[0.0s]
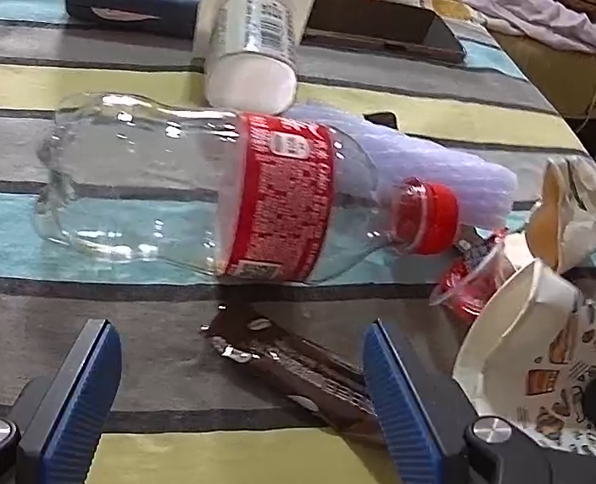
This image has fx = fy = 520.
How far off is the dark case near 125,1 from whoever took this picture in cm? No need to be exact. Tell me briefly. About 29 cm.
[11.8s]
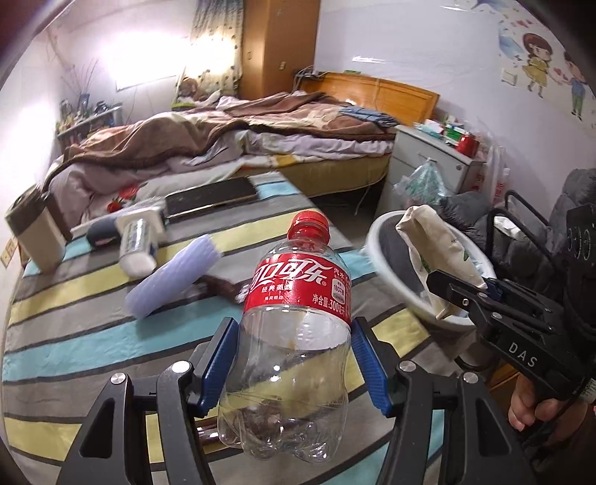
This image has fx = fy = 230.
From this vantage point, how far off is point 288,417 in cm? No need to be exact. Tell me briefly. 8 cm, roughly.
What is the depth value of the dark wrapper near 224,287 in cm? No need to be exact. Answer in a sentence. It's roughly 23 cm from the lens.
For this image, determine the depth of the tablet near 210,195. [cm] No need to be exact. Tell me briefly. 36 cm or so.
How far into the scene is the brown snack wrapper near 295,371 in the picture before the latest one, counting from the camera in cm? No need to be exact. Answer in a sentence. The depth is 17 cm.
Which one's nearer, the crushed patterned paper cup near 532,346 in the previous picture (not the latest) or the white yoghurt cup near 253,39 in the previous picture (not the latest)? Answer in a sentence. It looks like the crushed patterned paper cup is nearer.
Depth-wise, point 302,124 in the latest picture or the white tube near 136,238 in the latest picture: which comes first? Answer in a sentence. The closer one is the white tube near 136,238 in the latest picture.
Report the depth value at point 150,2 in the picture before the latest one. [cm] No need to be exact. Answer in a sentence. Its depth is about 29 cm.
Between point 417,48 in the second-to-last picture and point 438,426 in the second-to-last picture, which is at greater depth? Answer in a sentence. The more distant is point 417,48 in the second-to-last picture.
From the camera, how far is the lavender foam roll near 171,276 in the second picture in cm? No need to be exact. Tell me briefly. 19 cm or so.
